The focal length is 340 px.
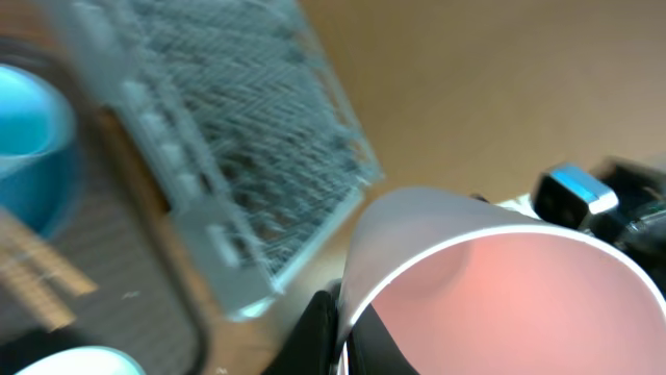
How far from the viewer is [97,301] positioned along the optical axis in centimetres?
33.0

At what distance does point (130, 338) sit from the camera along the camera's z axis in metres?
0.343

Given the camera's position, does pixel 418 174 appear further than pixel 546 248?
Yes

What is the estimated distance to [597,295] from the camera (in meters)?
0.104

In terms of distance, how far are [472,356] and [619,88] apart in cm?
83.8

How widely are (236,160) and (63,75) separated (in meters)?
0.239

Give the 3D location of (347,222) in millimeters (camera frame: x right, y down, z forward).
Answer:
(28, 82, 817)

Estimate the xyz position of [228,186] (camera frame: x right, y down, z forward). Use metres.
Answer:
(-0.163, -0.002, 0.514)

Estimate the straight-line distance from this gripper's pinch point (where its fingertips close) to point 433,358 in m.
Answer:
0.067

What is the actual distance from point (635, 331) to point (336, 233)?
26.41 inches

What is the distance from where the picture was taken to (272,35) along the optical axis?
2.305 feet

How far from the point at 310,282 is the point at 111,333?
1.124 feet

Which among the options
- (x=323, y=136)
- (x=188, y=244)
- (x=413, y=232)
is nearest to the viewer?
(x=413, y=232)

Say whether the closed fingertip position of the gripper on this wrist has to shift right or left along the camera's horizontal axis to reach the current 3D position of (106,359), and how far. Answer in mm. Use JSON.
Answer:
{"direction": "left", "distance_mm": 192}

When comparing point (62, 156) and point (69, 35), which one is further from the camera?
point (69, 35)

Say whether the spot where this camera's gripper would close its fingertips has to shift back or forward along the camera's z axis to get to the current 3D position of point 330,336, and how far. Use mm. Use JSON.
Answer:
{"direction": "back", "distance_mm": 21}

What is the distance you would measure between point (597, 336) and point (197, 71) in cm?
57.8

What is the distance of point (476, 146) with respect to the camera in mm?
847

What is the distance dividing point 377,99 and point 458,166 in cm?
27.6

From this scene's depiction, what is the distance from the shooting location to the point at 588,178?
0.235 meters

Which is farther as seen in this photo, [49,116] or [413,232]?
[49,116]

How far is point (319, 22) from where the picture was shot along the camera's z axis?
892 mm

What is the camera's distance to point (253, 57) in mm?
648

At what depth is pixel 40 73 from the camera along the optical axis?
357 millimetres

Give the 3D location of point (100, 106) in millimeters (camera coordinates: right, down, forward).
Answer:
(-280, -97, 398)

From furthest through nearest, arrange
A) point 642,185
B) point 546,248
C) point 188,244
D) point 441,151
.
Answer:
1. point 441,151
2. point 188,244
3. point 642,185
4. point 546,248

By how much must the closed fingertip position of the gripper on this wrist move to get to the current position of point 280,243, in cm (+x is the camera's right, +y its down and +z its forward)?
(-9.0, 5.7, 46.5)
